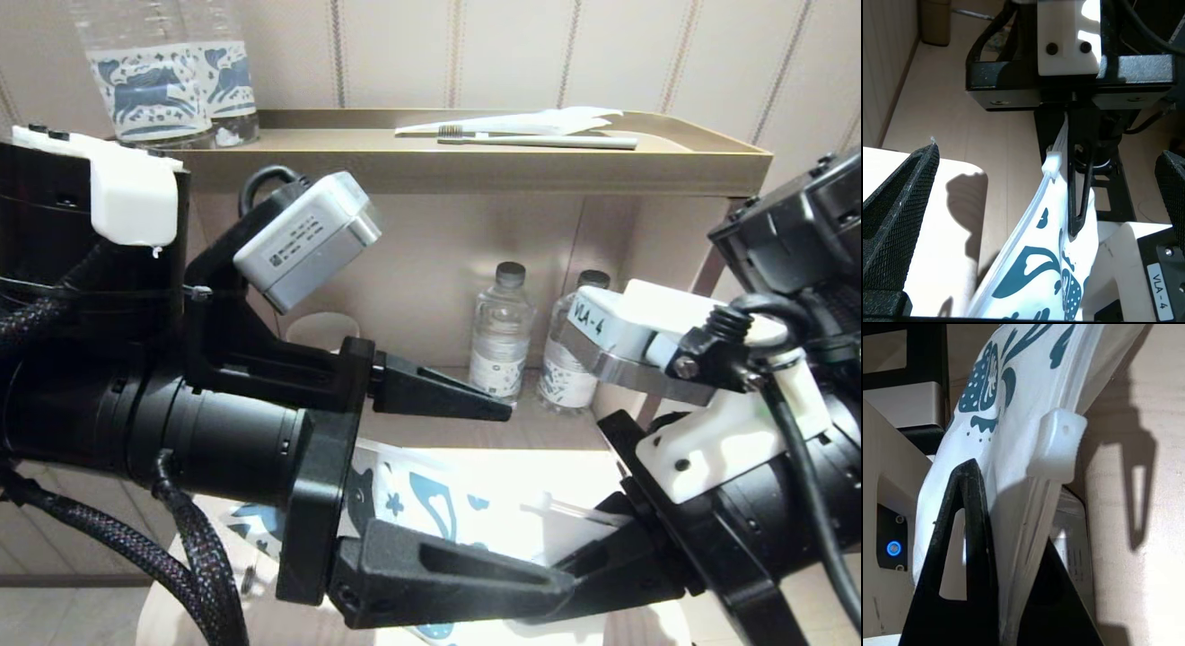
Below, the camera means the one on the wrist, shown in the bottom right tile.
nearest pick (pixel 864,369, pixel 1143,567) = pixel 1143,567
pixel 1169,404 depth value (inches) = 13
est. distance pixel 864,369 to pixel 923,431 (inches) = 5
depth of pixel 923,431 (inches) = 18
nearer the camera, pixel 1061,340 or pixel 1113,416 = pixel 1061,340
